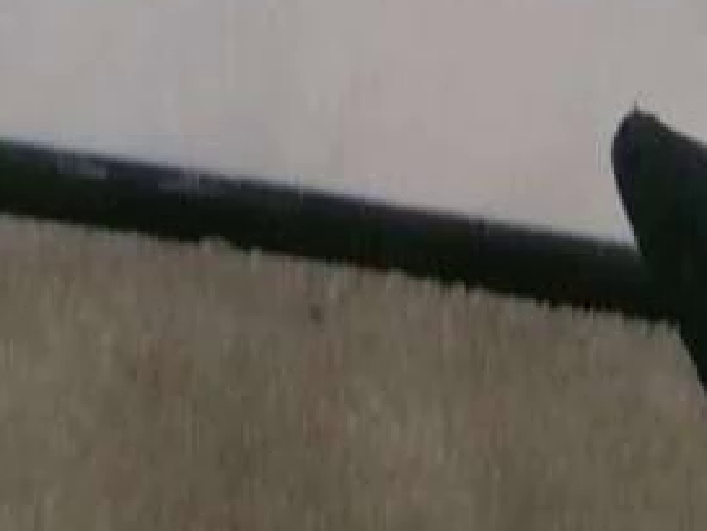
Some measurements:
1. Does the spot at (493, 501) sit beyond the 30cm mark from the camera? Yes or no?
yes
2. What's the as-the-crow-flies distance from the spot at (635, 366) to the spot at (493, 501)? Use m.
The 3D distance between the spot at (635, 366) and the spot at (493, 501) comes to 0.13m.
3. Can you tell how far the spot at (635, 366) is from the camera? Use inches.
The z-distance from the camera to the spot at (635, 366) is 24in.
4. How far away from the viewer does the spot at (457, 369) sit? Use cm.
Along the camera's viewing axis, the spot at (457, 369) is 57cm out.
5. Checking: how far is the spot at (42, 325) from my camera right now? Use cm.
The range from the camera to the spot at (42, 325) is 51cm.
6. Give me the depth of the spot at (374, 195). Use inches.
The spot at (374, 195) sits 21in from the camera.
